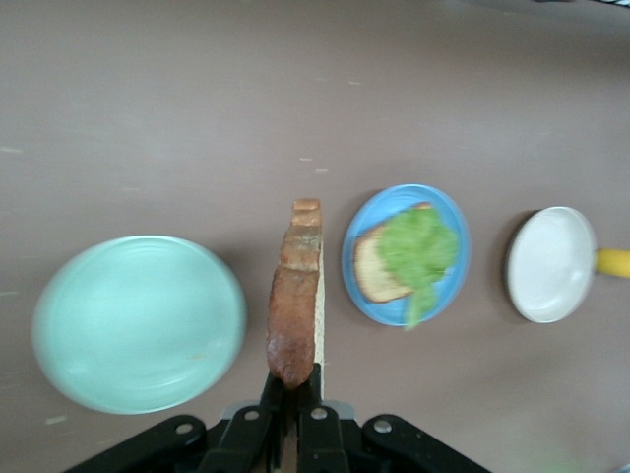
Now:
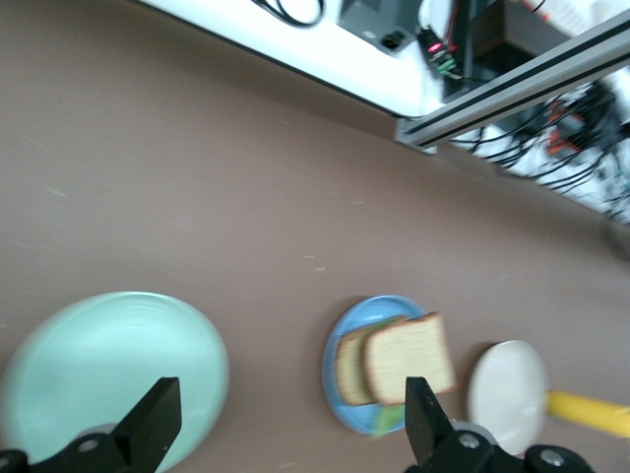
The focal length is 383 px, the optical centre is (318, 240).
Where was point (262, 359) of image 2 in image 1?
hidden
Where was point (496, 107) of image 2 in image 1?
out of view
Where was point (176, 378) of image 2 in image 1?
on the gripper
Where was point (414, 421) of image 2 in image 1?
on the gripper
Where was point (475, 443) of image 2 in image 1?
on the gripper
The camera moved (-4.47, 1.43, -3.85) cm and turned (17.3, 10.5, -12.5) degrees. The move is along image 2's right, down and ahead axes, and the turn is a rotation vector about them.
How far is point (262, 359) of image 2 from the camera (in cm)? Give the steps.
Same point in image 1: hidden, so can't triangulate
Depth ~ 46.7 cm
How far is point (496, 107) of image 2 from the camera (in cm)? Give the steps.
Same point in image 1: out of view, so can't triangulate
Depth ~ 45.7 cm
